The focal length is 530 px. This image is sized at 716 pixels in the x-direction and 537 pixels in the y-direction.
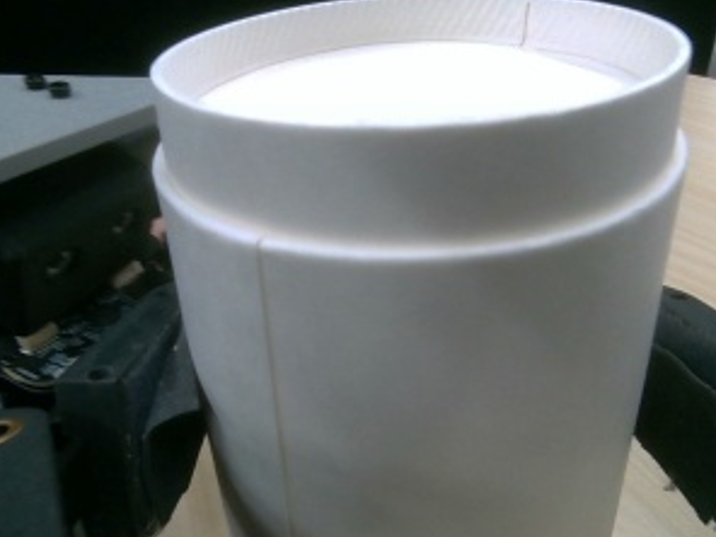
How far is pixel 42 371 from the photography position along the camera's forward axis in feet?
0.375

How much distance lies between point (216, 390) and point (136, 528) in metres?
0.022

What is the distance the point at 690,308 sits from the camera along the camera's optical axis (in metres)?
0.079

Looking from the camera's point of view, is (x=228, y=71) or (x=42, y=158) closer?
(x=228, y=71)

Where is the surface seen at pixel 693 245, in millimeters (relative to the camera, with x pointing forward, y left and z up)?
(320, -206, 14)

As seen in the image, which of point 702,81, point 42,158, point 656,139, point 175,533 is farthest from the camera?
point 702,81

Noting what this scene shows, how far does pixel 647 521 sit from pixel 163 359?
0.674ft

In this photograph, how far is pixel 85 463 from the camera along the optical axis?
0.064 m

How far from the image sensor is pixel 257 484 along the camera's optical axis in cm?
6.7

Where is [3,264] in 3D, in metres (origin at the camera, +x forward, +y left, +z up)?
(0.103, 0.070, 0.001)

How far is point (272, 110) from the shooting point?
0.069m

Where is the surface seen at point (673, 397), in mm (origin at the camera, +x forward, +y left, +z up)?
(75, -46, -19)

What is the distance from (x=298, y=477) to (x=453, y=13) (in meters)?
0.073

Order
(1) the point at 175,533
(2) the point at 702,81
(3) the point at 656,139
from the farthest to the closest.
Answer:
(2) the point at 702,81, (1) the point at 175,533, (3) the point at 656,139

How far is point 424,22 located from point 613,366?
0.061 metres

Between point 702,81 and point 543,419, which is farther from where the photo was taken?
point 702,81

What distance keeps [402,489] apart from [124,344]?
0.134ft

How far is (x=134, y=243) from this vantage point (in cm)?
13.2

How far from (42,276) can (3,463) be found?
64mm

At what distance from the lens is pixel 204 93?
0.073m

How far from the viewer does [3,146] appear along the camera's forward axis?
3.77 inches

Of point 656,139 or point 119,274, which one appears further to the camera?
point 119,274

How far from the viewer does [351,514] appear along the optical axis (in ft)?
0.204
